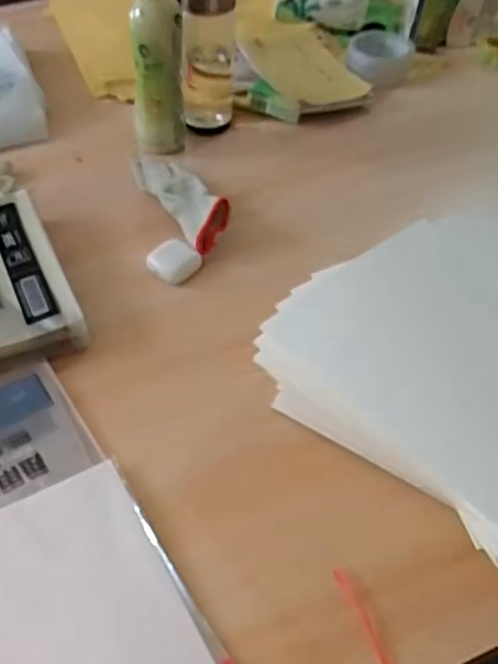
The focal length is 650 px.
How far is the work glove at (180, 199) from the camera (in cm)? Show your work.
Opposite edges: (134, 158), (215, 243)
True size ≈ 13.5 cm
Size in pixels = sqrt((215 - 134)^2 + (243 - 158)^2) = 117 px
Distance from the camera = focal length * true size / size in pixels = 650 * 13.5 / 117 = 75.0 cm
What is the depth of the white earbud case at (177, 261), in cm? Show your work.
Opposite edges: (189, 244), (157, 276)
True size ≈ 4.8 cm
Size in pixels = sqrt((189 - 157)^2 + (276 - 244)^2) = 45 px
Distance from the camera = focal length * true size / size in pixels = 650 * 4.8 / 45 = 69.3 cm
